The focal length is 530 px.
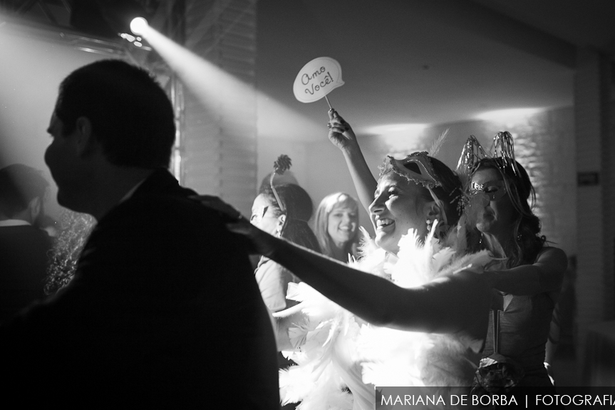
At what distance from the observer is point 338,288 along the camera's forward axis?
2.77 feet

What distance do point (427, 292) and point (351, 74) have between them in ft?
16.1

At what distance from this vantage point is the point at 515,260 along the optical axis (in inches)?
73.3

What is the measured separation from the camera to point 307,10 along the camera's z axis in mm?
4674

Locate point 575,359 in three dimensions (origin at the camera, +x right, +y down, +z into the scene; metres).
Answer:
(3.03, 1.74, 6.02)

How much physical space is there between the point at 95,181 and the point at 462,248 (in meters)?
0.94

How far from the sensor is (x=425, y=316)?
0.93 meters

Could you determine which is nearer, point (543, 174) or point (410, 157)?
point (410, 157)

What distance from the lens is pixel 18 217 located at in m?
2.15

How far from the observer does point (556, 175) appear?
824cm

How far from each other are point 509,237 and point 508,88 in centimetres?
521

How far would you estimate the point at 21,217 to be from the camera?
216cm

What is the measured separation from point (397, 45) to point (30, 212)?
4057mm

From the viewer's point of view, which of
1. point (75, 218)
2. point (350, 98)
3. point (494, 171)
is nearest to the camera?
point (494, 171)

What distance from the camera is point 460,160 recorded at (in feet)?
6.30

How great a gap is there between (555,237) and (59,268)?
25.3 ft

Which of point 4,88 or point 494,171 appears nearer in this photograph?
point 494,171

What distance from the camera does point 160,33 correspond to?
364 cm

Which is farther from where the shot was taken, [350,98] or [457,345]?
[350,98]

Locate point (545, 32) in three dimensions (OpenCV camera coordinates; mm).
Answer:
(2656, -1924, 5954)

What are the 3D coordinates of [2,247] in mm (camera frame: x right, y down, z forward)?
(-1124, 158, 1959)

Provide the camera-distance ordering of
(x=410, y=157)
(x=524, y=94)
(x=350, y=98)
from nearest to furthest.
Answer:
(x=410, y=157)
(x=350, y=98)
(x=524, y=94)

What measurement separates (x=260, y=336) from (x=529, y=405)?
3.64 ft
